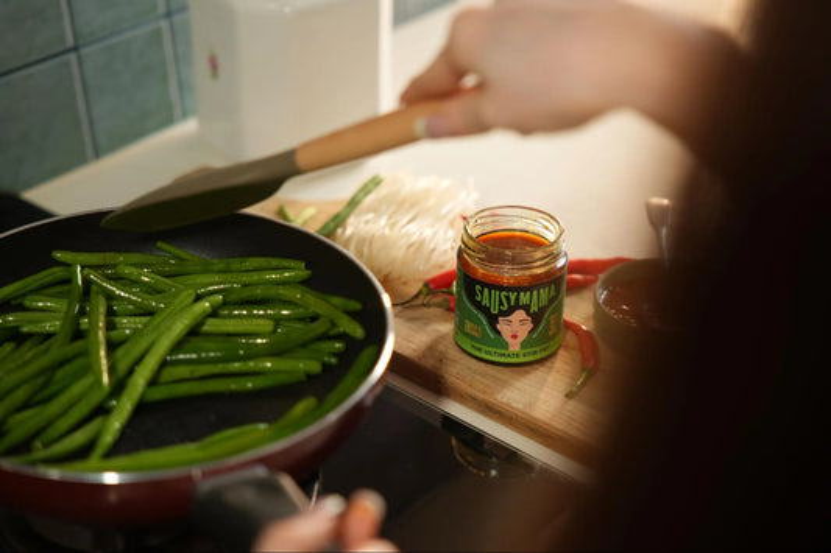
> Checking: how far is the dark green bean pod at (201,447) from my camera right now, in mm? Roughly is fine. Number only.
735
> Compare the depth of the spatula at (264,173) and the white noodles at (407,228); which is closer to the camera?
spatula
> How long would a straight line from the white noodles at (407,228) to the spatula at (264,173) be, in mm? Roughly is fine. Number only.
215
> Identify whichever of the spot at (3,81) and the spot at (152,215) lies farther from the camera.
spot at (3,81)
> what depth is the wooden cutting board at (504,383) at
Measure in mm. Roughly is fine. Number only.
870
